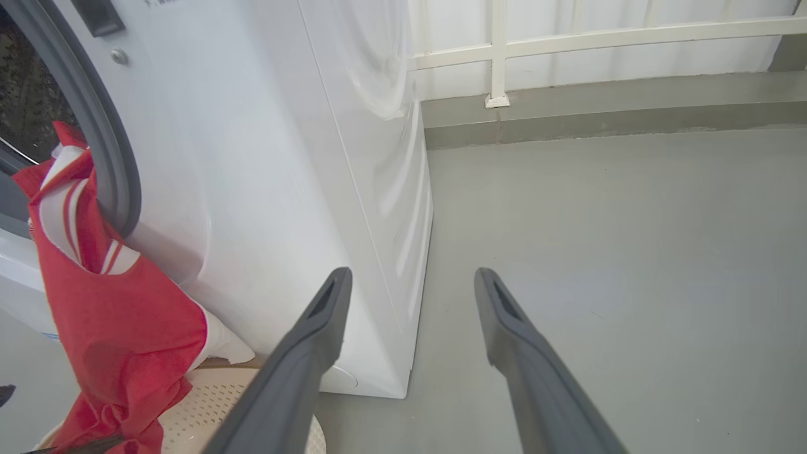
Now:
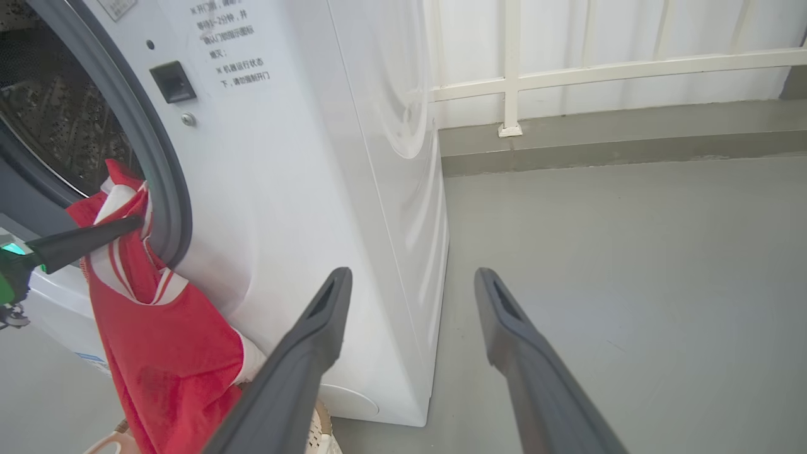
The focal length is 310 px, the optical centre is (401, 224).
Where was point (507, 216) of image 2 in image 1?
[492, 189]
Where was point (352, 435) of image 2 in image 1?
[330, 409]
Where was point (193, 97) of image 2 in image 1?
[121, 28]
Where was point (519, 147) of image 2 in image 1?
[506, 118]
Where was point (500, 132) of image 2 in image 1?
[487, 103]
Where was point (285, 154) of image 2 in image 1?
[225, 90]
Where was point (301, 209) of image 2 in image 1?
[251, 159]
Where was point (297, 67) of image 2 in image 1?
out of view
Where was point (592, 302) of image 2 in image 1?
[575, 273]
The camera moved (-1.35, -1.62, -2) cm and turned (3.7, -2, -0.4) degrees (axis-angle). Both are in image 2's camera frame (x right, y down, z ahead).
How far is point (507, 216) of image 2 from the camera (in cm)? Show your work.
Match in image 1: (492, 189)
Lens distortion: small
With the camera's turn undone = (492, 189) rotated by (-3.7, 2, 0.4) degrees = (504, 210)
Parallax in y = 210 - 216 = -6 px, too small to triangulate
Depth by eye ≈ 74.2 cm
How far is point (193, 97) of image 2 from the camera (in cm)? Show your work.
Match in image 1: (121, 28)
Lens distortion: too large to triangulate
Depth by eye ≈ 18.1 cm
